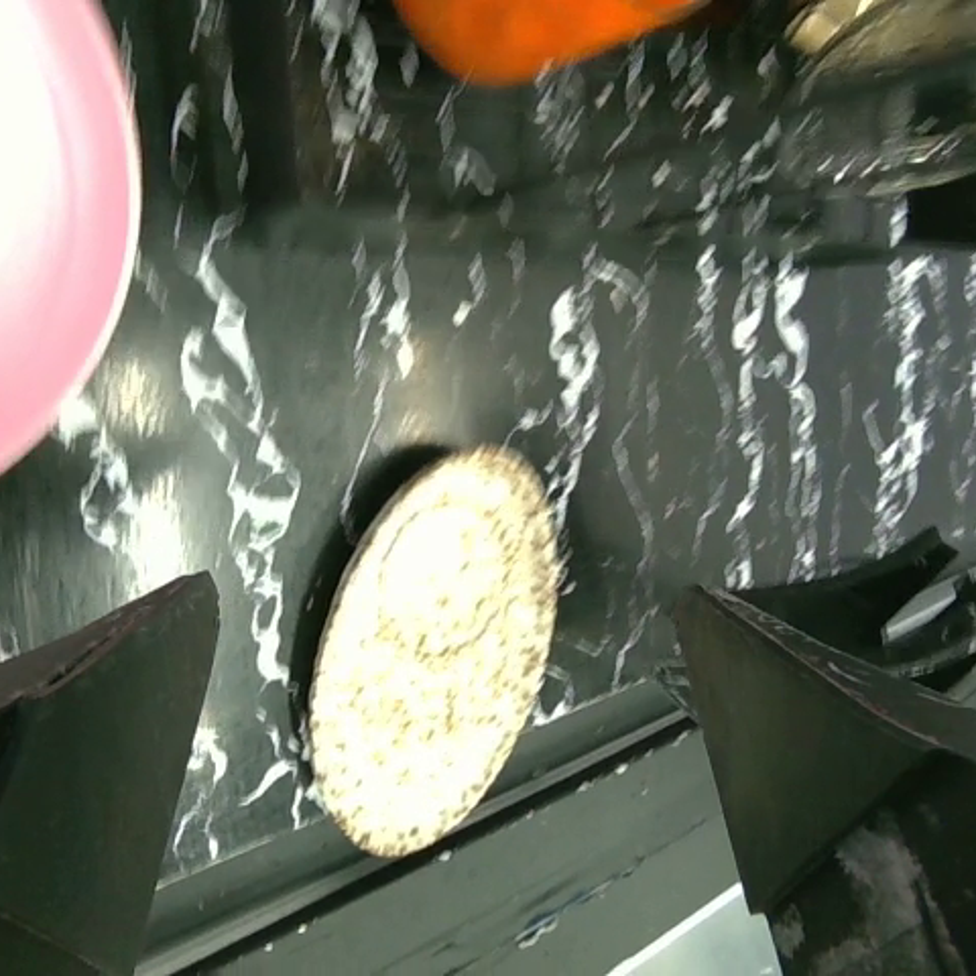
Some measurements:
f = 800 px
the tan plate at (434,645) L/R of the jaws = Left.
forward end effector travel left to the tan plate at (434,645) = 9 cm.
